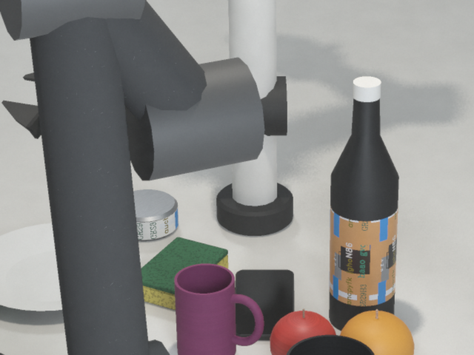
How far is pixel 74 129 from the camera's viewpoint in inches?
50.64

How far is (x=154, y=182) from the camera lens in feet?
6.809

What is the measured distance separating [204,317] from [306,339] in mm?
141

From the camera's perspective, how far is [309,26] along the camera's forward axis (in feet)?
8.469

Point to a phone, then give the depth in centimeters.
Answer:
(267,296), 179.1 centimeters

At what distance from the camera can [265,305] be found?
177.2cm

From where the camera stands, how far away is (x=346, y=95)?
2.324 metres

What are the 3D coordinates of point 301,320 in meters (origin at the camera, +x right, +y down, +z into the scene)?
(0.069, 0.155, 1.632)

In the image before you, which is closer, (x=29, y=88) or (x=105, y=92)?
(x=105, y=92)

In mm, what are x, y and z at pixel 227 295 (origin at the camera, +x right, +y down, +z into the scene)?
(-10, 129, 1647)

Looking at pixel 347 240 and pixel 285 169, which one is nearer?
pixel 347 240

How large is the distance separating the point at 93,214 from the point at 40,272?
0.563 m

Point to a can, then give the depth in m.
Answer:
(155, 214), 1.921 m

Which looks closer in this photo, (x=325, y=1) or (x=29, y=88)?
(x=29, y=88)

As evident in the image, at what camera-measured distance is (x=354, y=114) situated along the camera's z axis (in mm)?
1633

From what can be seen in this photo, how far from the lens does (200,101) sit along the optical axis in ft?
4.418

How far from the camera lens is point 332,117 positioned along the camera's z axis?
2.253 metres

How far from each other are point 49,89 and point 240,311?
557 mm

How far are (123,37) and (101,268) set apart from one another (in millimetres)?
208
